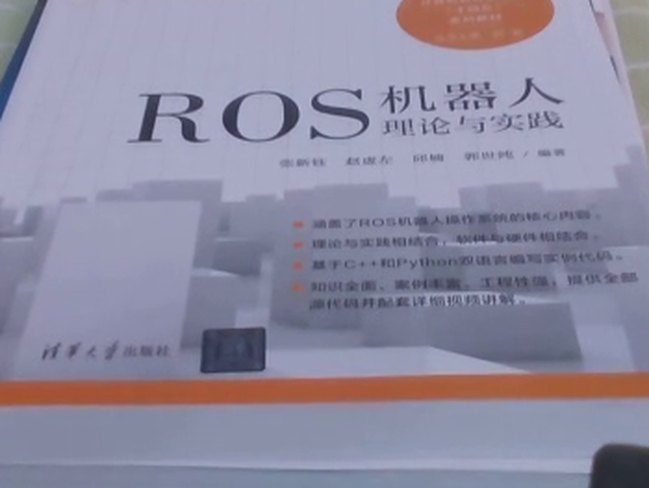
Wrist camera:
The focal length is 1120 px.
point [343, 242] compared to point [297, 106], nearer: Point [343, 242].
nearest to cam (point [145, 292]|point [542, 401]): Point [542, 401].
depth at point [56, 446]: 10.5 inches.
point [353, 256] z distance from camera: 11.4 inches.
